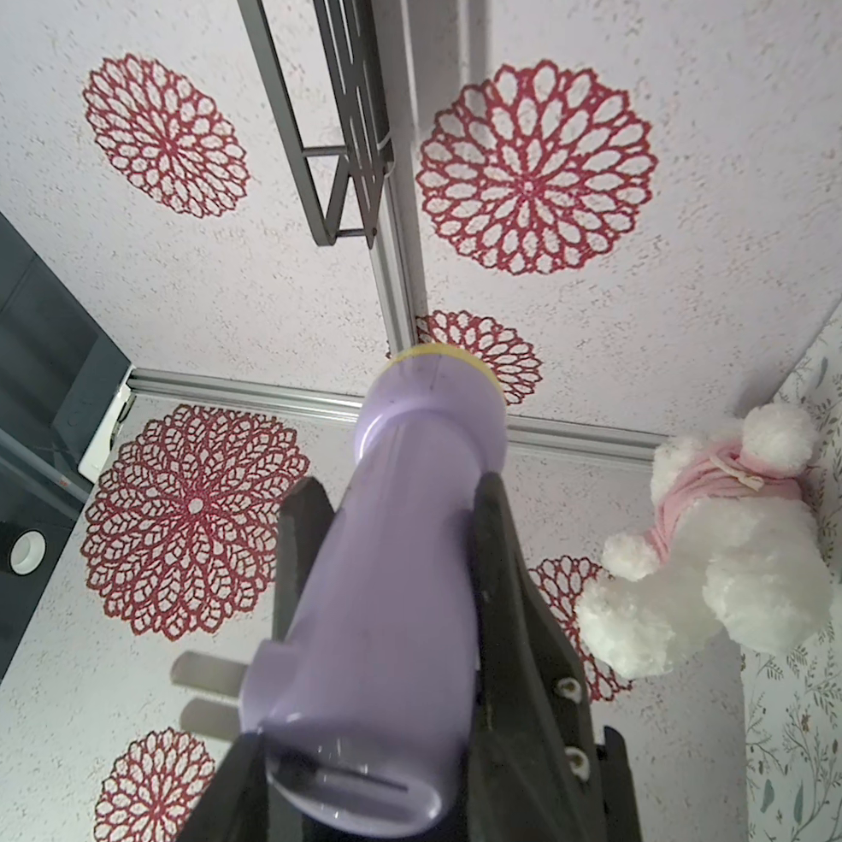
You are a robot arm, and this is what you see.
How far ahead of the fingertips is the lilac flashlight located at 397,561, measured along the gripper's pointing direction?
0.027 metres along the approach axis.
